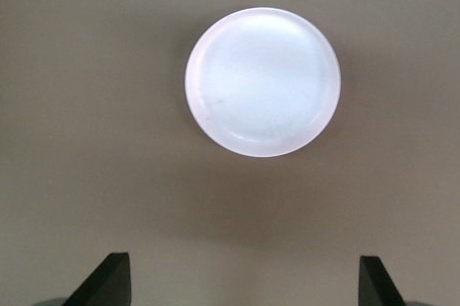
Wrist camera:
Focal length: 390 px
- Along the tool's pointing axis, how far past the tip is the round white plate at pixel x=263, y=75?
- 330 millimetres
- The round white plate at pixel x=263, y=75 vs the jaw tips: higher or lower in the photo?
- higher
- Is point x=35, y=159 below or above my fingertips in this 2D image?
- above
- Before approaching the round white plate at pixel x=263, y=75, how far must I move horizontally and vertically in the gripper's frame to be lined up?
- right by 2 millimetres; up by 81 millimetres
